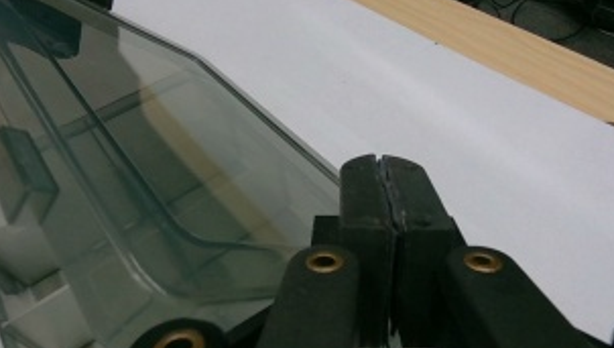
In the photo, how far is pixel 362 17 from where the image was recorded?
14.80 inches

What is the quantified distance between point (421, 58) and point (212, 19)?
0.187 metres

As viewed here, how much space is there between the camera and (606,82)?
327 mm

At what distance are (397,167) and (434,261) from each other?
0.095 ft

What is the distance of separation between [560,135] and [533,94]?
0.136 feet

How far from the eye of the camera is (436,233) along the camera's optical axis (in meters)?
0.075

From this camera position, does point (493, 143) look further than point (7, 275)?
Yes

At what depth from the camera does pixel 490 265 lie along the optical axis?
67 millimetres

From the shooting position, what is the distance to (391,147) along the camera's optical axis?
10.64 inches

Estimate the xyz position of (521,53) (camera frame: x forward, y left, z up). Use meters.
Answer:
(0.360, -0.182, 0.102)

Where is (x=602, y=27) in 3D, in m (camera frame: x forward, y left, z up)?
(1.428, -1.018, 0.504)

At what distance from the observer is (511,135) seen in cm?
26.6

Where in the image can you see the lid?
(145, 157)

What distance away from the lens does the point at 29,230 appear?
21.5 cm

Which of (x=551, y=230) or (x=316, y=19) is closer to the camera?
(x=551, y=230)

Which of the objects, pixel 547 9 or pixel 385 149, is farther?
pixel 547 9

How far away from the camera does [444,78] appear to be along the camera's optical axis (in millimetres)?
310

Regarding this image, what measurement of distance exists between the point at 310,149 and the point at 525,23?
152.5 centimetres
